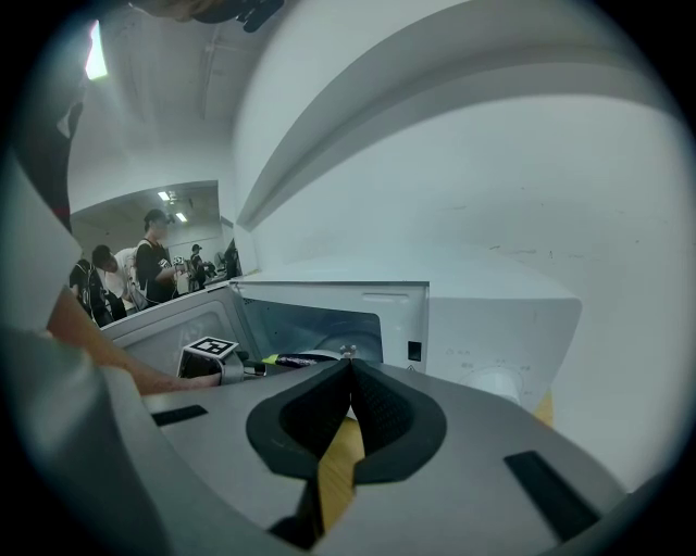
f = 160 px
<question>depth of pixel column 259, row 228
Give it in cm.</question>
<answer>154 centimetres</answer>
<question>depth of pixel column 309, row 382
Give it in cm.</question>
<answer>7 centimetres</answer>
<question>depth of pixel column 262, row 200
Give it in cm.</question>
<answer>124 centimetres</answer>
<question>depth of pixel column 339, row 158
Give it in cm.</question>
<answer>55 centimetres</answer>
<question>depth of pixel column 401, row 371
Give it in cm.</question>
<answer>8 centimetres</answer>
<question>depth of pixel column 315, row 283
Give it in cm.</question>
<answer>17 centimetres</answer>
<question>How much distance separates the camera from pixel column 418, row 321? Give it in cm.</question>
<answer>13 centimetres</answer>
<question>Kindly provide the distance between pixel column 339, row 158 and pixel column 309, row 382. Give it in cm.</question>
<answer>69 centimetres</answer>
